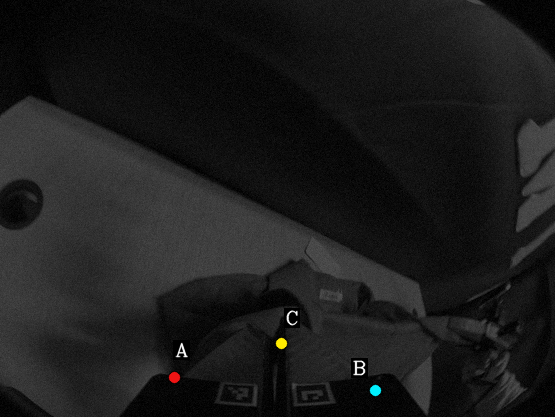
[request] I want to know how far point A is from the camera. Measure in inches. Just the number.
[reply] 2.4
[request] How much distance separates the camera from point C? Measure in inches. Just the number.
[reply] 4.1
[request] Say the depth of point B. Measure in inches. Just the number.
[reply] 2.1
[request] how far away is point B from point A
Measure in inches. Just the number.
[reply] 3.0
